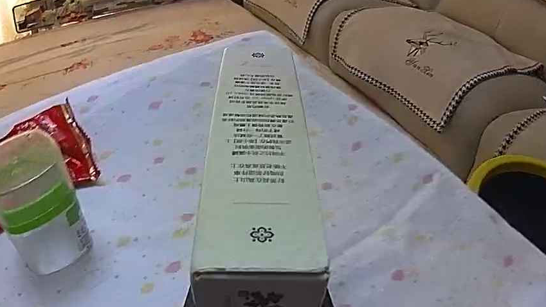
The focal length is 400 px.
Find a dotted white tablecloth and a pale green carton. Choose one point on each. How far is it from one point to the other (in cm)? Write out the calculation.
Dotted white tablecloth: pixel (417, 282), depth ≈ 21.5 cm
Pale green carton: pixel (259, 166), depth ≈ 9.4 cm
Gap in the image plane ≈ 11.3 cm
Depth gap = 21.5 - 9.4 = 12.1 cm
Straight-line distance = √(gap in the image plane² + depth gap²) = √(11.3² + 12.1²) = 16.6 cm
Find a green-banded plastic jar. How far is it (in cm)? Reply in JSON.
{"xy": [40, 205], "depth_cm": 17.9}
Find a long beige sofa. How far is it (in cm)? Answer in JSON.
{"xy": [481, 38], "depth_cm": 114.4}
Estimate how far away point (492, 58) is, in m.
1.008
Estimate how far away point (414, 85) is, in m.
1.066
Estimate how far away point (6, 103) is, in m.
1.324
